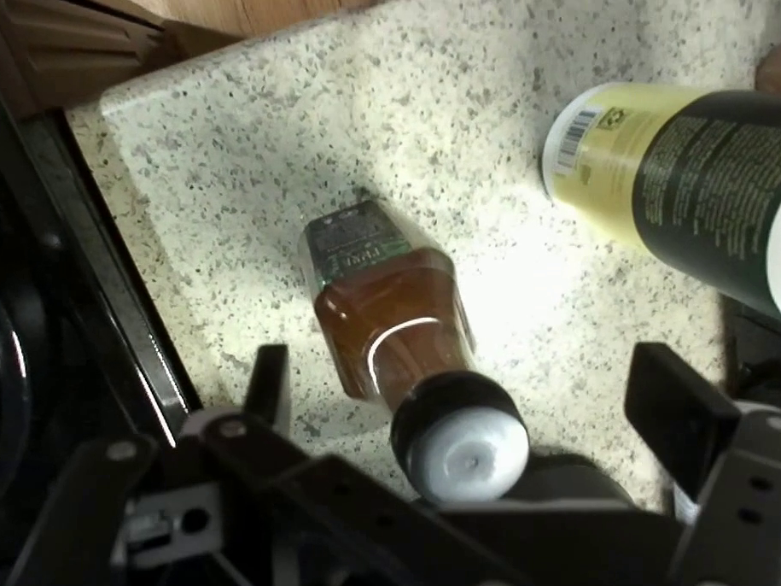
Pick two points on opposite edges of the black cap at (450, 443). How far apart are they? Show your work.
Real size: about 3.9 cm
Edge pixels: (401, 466), (517, 412)
Apparent size = sqrt((517 - 401)^2 + (466 - 412)^2) = 128 px
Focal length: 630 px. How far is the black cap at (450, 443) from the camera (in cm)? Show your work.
Distance = focal length * real size / apparent size = 630 * 3.9 / 128 = 19.2 cm
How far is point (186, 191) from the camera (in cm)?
35.7
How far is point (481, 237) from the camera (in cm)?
39.4
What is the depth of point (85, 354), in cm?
32.7
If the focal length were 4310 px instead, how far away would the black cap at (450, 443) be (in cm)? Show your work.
Distance = focal length * real size / apparent size = 4310 * 3.9 / 128 = 131.3 cm
